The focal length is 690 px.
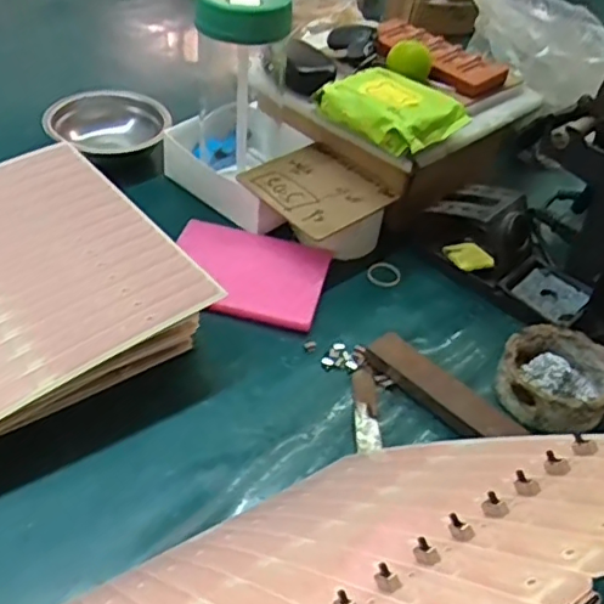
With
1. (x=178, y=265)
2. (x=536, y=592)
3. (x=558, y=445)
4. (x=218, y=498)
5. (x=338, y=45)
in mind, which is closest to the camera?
(x=536, y=592)

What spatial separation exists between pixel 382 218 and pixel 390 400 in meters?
0.219

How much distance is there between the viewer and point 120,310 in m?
0.483

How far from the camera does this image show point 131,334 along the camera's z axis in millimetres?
471

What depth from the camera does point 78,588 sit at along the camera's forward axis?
395mm

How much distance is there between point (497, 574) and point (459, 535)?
0.030 metres

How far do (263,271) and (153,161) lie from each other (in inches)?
9.84

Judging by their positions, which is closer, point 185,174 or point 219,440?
point 219,440

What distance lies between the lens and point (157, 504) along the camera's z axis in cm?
44.3

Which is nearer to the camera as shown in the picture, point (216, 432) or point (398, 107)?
point (216, 432)

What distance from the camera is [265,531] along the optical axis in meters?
0.348

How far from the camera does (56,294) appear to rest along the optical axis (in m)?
0.487

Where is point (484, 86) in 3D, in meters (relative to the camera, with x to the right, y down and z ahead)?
(0.205, -0.242, 0.783)

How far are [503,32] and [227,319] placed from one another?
0.509 metres

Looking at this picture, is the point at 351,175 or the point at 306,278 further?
the point at 351,175

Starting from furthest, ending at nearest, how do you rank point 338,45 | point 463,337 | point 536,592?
point 338,45 → point 463,337 → point 536,592

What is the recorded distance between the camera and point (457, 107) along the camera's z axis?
26.05 inches

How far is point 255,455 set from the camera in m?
0.485

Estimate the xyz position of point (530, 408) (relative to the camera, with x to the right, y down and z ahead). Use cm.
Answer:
(17.1, 8.0, 52.0)

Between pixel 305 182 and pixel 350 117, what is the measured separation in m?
0.076

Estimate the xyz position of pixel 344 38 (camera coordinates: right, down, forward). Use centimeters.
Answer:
(4.8, -29.7, 77.9)

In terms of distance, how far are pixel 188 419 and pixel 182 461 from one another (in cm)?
4.0

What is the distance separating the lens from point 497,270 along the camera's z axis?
64.9cm
